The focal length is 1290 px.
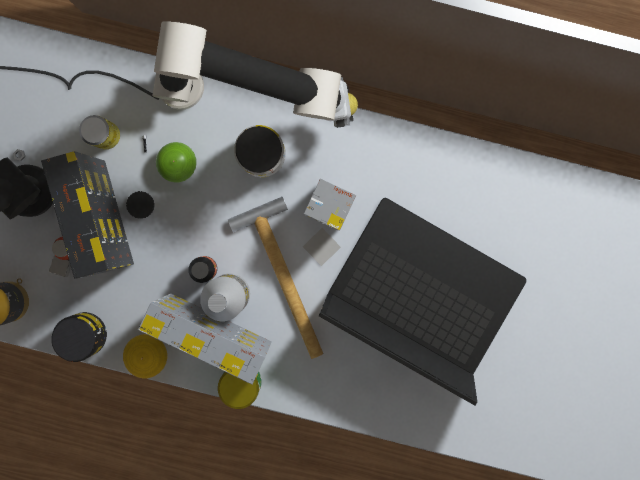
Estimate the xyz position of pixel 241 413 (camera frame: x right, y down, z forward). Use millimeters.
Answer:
(-203, 448, 3328)

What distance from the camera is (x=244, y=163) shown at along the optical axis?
227.0cm

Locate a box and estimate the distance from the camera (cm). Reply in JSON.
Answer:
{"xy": [87, 213], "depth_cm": 210.2}

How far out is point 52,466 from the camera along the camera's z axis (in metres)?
3.33

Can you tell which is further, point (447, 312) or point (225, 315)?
point (447, 312)

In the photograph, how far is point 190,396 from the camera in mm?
3327

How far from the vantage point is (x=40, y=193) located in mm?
2362

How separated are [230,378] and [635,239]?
2.607ft

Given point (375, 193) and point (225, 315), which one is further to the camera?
point (375, 193)

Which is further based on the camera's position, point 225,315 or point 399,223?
point 399,223

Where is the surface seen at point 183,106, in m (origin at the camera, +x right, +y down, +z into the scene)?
(-0.251, -0.245, 2.368)

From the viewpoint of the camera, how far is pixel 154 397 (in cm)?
332.8

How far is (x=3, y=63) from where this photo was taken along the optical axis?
7.878 feet

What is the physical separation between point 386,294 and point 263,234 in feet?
0.83

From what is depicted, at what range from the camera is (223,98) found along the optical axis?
240.2 cm

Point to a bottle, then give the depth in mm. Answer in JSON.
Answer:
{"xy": [225, 297], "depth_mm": 2131}

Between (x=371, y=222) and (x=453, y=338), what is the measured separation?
26.4cm

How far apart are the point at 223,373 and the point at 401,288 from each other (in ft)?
1.20

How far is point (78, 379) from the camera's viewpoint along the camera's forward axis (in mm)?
3327
